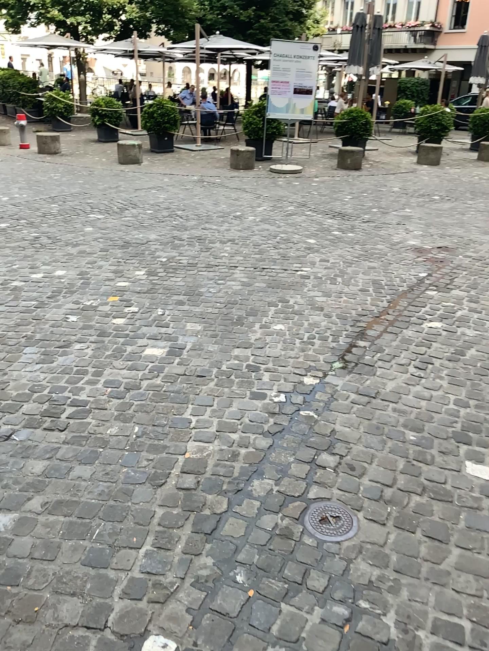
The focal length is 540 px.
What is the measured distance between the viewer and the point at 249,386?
2963 millimetres

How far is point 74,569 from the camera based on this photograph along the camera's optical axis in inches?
70.0

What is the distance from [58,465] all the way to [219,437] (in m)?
0.71

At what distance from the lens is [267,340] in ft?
11.5

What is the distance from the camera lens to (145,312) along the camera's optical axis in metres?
3.92

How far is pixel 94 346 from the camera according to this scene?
3396 millimetres

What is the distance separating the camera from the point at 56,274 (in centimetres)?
468

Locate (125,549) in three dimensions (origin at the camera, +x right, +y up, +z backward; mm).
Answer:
(-409, -797, -1869)

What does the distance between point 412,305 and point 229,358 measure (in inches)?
65.9

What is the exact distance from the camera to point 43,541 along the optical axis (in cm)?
188

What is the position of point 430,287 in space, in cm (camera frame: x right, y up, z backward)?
(154, 26, -448)

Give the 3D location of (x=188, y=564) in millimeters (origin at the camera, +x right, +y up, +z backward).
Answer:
(-185, -828, -1820)

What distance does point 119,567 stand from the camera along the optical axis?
1.80 metres

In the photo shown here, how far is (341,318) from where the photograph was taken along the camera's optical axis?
12.8 ft

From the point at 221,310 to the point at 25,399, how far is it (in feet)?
5.26

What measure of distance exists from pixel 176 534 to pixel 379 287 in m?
3.06

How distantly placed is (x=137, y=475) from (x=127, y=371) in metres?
0.94
